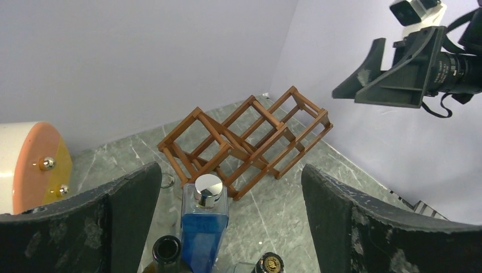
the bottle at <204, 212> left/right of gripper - Left
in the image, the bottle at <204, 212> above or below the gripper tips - Below
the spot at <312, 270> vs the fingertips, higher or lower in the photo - Lower
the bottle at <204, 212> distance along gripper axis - 0.036 metres
